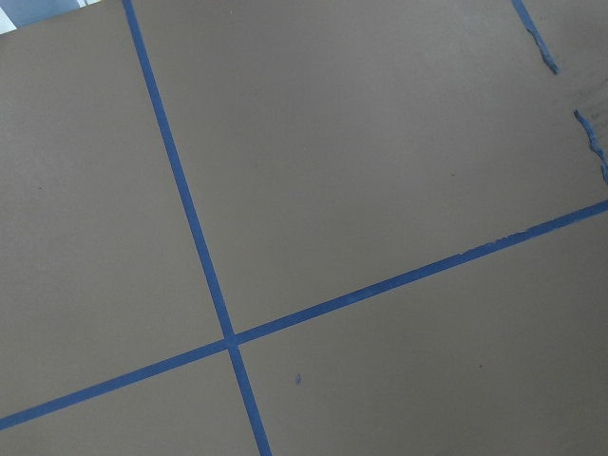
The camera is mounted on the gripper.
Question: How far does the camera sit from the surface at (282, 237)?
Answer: 43.5 cm

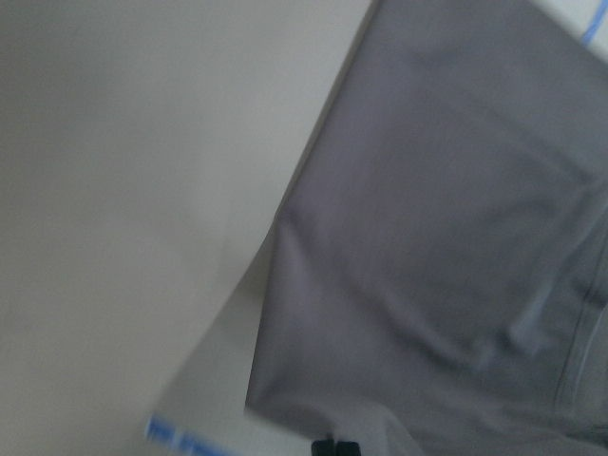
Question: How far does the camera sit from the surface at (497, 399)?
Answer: 36.8 cm

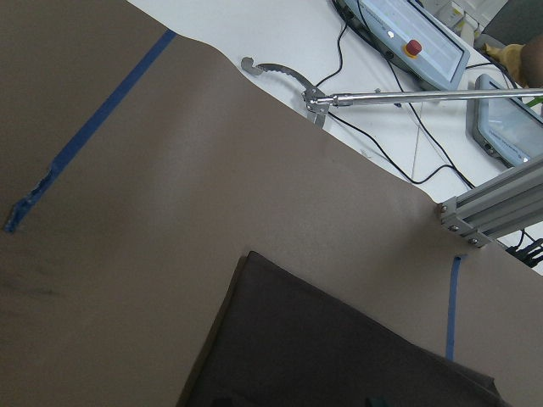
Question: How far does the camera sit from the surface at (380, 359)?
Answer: 35.7 cm

